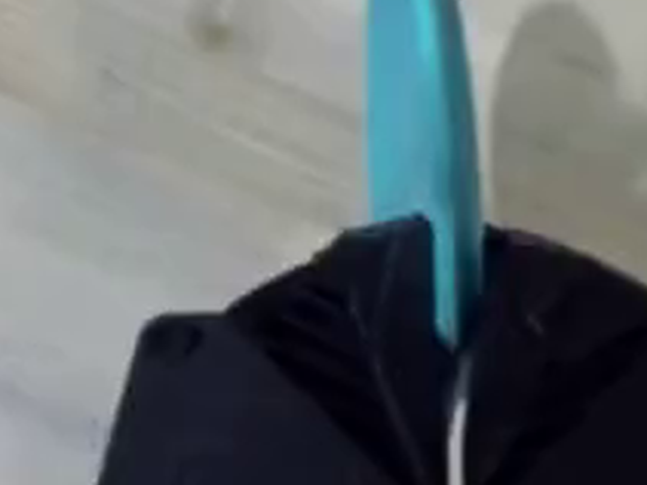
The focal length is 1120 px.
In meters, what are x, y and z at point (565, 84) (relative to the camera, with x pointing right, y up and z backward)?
(0.089, 0.058, -0.403)

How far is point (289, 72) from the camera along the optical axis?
0.424m

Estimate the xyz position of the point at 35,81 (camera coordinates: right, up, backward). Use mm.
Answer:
(-111, 63, -445)

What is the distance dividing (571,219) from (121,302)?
175mm

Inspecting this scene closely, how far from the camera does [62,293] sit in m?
0.449

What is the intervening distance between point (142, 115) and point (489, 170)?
0.441 feet

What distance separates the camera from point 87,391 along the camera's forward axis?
0.450 m

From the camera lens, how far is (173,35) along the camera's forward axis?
43.3 centimetres

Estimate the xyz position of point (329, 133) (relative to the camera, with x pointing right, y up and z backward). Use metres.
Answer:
(0.003, 0.041, -0.423)

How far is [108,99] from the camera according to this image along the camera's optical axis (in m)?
0.440

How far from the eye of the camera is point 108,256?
1.457ft

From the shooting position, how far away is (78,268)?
1.467 ft

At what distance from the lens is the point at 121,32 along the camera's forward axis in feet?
1.433

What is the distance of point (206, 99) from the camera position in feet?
1.416

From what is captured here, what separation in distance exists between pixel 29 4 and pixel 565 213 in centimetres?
22.1

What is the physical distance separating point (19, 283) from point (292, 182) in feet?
0.377
